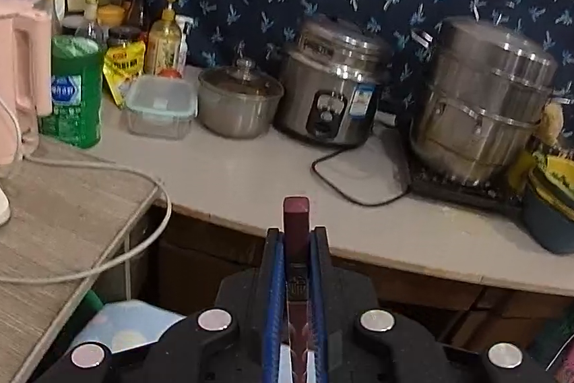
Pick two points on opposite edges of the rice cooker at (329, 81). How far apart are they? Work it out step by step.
Real size ≈ 22.6 cm
Edge pixels: (281, 66), (379, 97)
Size in pixels = sqrt((379 - 281)^2 + (97 - 66)^2) = 103 px
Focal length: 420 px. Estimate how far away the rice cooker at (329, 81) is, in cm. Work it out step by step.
Distance = focal length * real size / size in pixels = 420 * 22.6 / 103 = 92.2 cm
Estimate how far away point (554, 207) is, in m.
0.715
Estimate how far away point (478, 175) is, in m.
0.820
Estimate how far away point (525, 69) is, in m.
0.712
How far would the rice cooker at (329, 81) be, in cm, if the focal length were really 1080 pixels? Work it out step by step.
Distance = focal length * real size / size in pixels = 1080 * 22.6 / 103 = 237.0 cm
